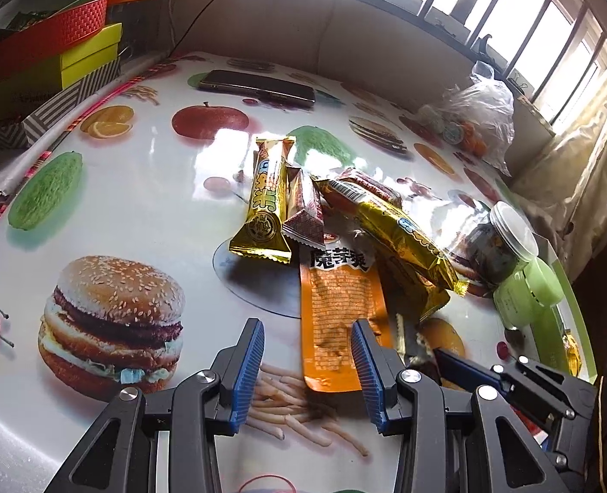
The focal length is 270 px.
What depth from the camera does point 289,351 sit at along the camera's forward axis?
13.5cm

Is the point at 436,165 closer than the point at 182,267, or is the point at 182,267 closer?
the point at 182,267

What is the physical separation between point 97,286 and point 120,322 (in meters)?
0.028

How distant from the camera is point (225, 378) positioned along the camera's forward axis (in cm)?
7.6

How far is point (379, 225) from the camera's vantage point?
0.546 ft

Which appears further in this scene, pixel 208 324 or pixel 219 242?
pixel 219 242

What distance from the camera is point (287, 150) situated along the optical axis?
0.705ft

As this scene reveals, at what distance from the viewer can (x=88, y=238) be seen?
0.429ft

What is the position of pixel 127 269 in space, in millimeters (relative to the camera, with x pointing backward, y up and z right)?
(-131, -12, -104)

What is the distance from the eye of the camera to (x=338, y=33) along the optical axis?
1.366 feet

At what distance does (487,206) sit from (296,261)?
1.133 feet

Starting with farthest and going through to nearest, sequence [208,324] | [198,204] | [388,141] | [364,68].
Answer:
[364,68]
[388,141]
[198,204]
[208,324]

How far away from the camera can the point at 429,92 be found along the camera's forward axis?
1.631ft

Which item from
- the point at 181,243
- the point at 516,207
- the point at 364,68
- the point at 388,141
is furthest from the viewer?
the point at 364,68

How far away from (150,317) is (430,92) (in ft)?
2.201

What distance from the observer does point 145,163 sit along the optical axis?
0.598ft

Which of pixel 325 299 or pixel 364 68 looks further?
pixel 364 68

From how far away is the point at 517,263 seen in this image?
0.635 feet

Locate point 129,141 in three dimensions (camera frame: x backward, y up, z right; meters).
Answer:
(-0.193, 0.100, -0.161)

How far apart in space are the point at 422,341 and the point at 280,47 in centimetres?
56.6

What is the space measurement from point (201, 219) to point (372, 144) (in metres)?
0.241

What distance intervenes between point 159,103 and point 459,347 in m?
0.387

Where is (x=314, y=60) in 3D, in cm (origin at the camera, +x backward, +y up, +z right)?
(-46.2, 39.7, 2.3)
